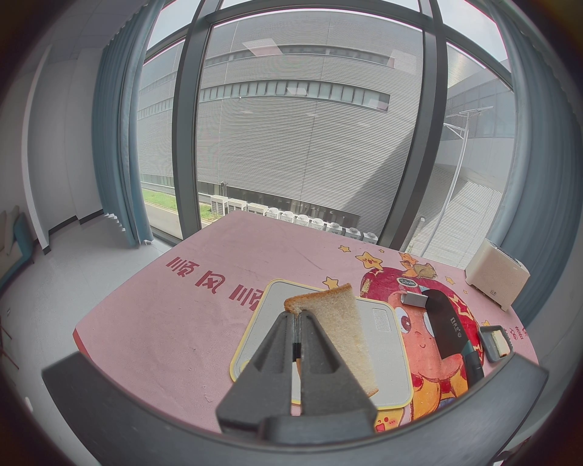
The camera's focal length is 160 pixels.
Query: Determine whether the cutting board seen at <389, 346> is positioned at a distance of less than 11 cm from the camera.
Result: no
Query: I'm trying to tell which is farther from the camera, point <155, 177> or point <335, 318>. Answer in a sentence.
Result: Point <155, 177>, it's more distant.
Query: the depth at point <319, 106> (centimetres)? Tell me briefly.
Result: Close to 64.6 cm.
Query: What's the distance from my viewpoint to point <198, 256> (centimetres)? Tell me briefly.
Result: Approximately 32.6 cm.
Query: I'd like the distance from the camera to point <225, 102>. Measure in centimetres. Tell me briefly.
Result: Approximately 76.6 cm.
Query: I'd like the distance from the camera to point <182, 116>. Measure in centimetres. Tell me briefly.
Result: 78.5 cm.
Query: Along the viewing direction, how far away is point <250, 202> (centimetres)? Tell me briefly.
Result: Depth: 101.3 cm.
